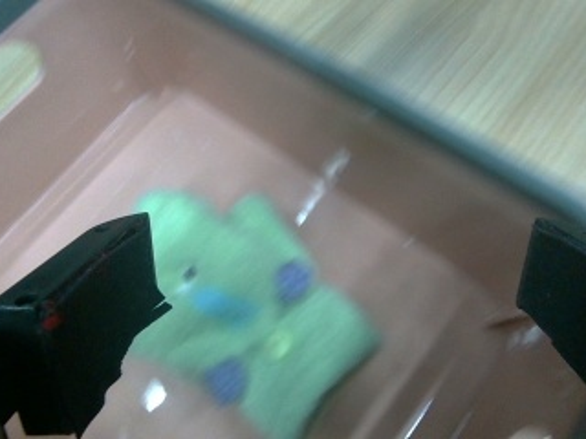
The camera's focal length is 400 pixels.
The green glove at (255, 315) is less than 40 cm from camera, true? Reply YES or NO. YES
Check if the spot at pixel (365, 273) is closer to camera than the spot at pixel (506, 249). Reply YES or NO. NO
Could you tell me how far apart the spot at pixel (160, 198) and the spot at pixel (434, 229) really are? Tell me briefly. ~11.8 cm
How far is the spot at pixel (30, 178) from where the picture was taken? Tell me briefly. 22.8 cm or so.
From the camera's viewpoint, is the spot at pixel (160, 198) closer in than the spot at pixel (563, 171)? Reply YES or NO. YES
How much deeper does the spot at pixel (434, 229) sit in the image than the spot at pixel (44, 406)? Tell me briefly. Around 11.2 cm deeper.
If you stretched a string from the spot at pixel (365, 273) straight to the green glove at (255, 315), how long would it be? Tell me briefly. I'd say 6.4 cm.
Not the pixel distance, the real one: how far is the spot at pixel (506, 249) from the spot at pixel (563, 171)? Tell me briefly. Close to 8.6 cm.
